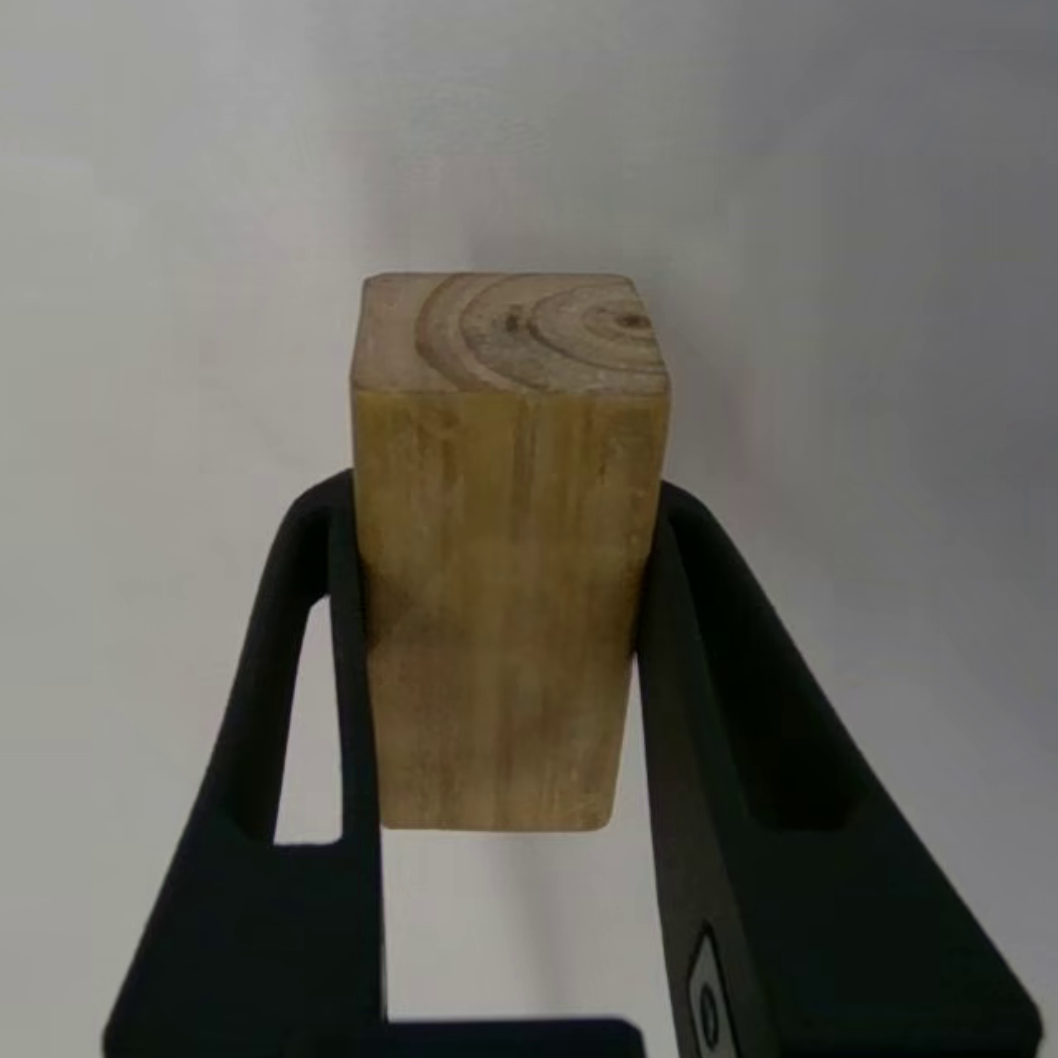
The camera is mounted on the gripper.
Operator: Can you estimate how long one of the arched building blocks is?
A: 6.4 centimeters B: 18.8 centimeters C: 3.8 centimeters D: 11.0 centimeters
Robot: A: 6.4 centimeters
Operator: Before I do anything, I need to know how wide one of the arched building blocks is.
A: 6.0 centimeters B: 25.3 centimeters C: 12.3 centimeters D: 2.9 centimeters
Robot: D: 2.9 centimeters
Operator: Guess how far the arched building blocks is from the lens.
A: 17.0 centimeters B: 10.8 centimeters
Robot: B: 10.8 centimeters
